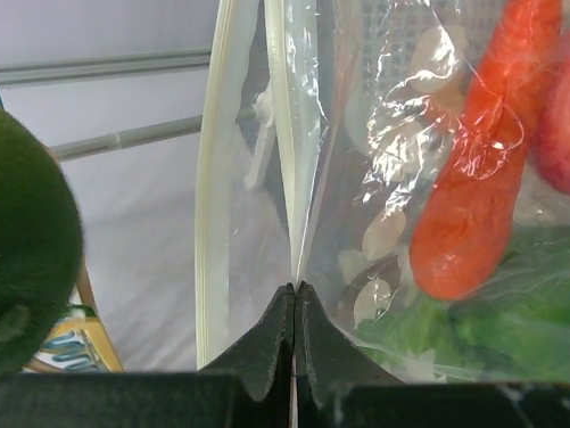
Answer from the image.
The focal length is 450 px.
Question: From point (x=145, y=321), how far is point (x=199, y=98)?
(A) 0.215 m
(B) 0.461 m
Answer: (B) 0.461 m

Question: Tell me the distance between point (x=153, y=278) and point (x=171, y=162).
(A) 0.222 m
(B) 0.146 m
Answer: (A) 0.222 m

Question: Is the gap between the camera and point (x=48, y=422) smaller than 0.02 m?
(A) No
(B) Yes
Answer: (A) No

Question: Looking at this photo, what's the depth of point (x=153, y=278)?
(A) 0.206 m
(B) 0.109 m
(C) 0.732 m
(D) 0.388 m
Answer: (C) 0.732 m

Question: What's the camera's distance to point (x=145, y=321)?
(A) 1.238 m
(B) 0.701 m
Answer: (B) 0.701 m

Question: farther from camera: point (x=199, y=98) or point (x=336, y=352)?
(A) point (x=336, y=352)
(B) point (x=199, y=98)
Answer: (B) point (x=199, y=98)

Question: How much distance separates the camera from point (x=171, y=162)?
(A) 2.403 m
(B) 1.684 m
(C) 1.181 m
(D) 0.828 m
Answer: (D) 0.828 m

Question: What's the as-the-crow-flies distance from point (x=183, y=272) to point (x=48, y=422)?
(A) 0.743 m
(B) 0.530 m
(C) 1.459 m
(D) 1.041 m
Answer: (A) 0.743 m

